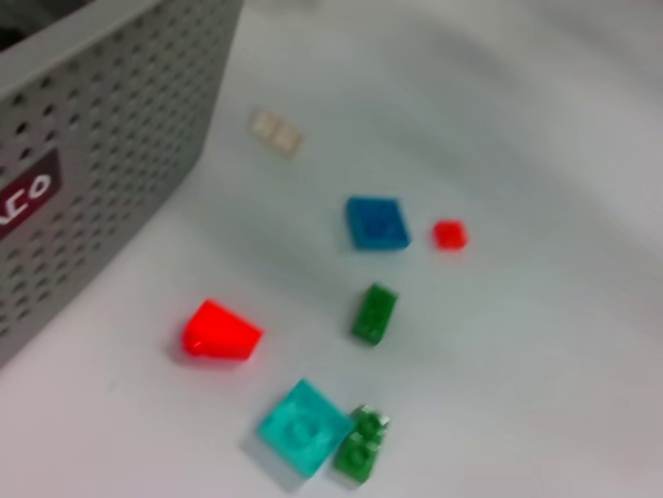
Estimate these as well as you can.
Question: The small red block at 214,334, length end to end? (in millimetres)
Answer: close to 32 mm

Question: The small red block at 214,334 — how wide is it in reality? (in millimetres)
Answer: That'd be about 22 mm.

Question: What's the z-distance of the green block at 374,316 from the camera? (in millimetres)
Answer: About 328 mm.

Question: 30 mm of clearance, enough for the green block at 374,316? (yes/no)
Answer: yes

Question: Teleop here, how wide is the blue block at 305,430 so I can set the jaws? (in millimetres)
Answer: Just about 31 mm.

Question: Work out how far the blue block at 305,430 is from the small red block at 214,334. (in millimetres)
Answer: Straight line: 59 mm.

